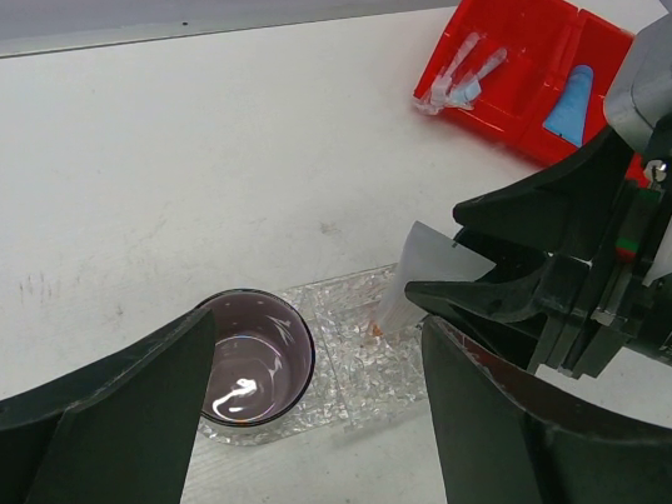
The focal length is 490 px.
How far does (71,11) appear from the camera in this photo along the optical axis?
50.5 centimetres

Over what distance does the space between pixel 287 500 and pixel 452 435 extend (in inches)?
11.51

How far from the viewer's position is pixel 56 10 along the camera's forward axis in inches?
19.64

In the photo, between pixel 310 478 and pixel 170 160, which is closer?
pixel 310 478

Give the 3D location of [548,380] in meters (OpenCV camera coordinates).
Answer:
(0.191, 0.116, 0.438)

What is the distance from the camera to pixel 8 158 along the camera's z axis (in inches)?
16.87

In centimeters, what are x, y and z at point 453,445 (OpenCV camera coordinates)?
(2.6, 4.3, 10.8)

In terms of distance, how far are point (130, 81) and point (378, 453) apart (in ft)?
1.368

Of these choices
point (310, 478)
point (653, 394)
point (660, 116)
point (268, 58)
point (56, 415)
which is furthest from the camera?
point (268, 58)

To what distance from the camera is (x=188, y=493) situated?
1.135 ft

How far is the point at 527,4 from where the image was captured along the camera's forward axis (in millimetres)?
557

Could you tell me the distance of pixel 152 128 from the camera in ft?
1.541

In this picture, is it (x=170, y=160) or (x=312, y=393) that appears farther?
(x=170, y=160)

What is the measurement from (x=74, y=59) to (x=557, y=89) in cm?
47.6

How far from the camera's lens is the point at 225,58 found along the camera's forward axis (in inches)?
20.64

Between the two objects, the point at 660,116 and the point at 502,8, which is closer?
the point at 660,116

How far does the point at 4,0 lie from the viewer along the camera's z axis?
0.476 meters

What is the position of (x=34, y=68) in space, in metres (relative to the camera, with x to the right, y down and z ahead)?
(-0.291, -0.177, 0.473)

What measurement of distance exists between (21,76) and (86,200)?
6.00 inches

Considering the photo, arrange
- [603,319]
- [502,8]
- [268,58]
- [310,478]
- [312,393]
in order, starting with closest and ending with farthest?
[603,319]
[310,478]
[312,393]
[268,58]
[502,8]

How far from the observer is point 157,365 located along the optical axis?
0.335ft

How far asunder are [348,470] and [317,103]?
35.9cm

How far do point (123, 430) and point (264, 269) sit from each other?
346 mm
